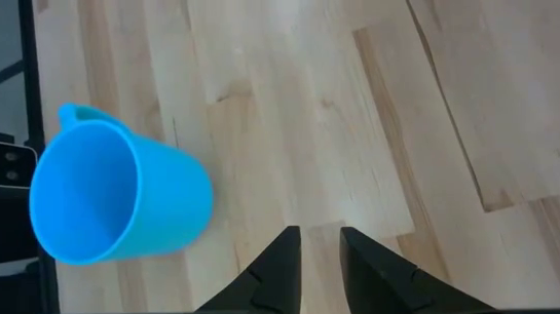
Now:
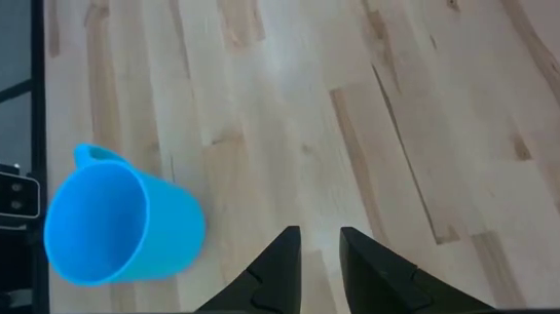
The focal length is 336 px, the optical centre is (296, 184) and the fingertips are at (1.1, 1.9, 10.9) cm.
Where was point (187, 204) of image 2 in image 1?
[190, 170]
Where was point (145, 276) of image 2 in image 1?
[145, 252]
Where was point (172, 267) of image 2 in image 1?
[176, 240]
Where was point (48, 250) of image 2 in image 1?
[35, 226]
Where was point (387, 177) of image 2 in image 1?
[424, 132]
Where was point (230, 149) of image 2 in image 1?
[238, 106]
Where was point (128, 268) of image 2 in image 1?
[122, 244]
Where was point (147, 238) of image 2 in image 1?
[141, 210]
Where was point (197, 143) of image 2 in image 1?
[201, 100]
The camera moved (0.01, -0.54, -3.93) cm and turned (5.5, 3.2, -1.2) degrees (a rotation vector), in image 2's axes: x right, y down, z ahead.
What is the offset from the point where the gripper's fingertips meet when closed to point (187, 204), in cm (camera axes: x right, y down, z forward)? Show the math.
In image 1: (190, 170)
Lens distortion: small
With the camera's turn undone = (190, 170) rotated by (-5.5, -3.2, 1.2) degrees = (169, 200)
Parallax in x = 169 - 187 = -18 px
Pixels from centre = 169 - 296 = -127 px
Depth = (focal length · move right - pixels from centre · move ahead) / parallax = (336 · 0.01 - (-127) · (-3.93)) / (-18) = (3.36 - 499.11) / (-18) = -495.75 / (-18) = 27.5 cm
Right of the camera = (x - centre x) · depth / focal length = (187 - 296) · 27.5 / 336 = -8.9 cm
Down from the camera = (y - centre y) · depth / focal length = (204 - 184) · 27.5 / 336 = 1.6 cm
From the fingertips = (right, down, depth) - fingertips = (-8.9, 1.6, 27.5) - (1.1, 1.9, 10.9) = (-10.0, -0.3, 16.6) cm
If I closed now, would that point be between the fingertips? no
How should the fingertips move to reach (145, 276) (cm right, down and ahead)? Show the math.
In image 1: (145, 252)
Lens distortion: small
With the camera's turn undone = (145, 252) rotated by (-5.5, -3.2, 1.2) degrees = (116, 285)
Parallax in x = 116 - 145 = -29 px
Pixels from centre = 116 - 296 = -180 px
Depth = (focal length · move right - pixels from centre · move ahead) / parallax = (336 · 0.01 - (-180) · (-3.93)) / (-29) = (3.36 - 707.4) / (-29) = -704.04 / (-29) = 24.3 cm
Right of the camera ≈ -11.1 cm
Down from the camera ≈ 6.7 cm
From the fingertips = (right, down, depth) - fingertips = (-11.1, 6.7, 24.3) - (1.1, 1.9, 10.9) = (-12.2, 4.8, 13.4) cm
If I closed now, would that point be between the fingertips? no
